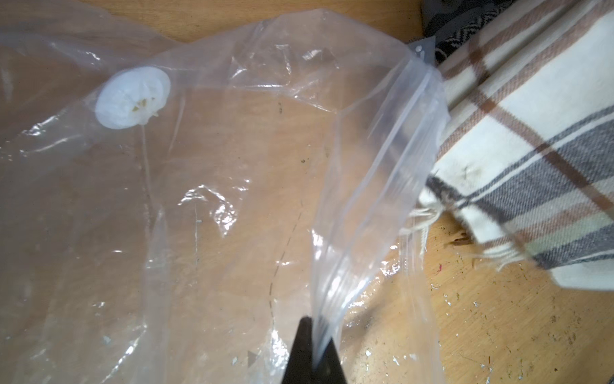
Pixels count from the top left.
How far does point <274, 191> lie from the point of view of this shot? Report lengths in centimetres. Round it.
26
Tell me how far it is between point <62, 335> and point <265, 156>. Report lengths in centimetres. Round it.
22
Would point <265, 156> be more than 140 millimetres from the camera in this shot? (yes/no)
Yes.
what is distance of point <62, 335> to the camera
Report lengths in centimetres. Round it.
18
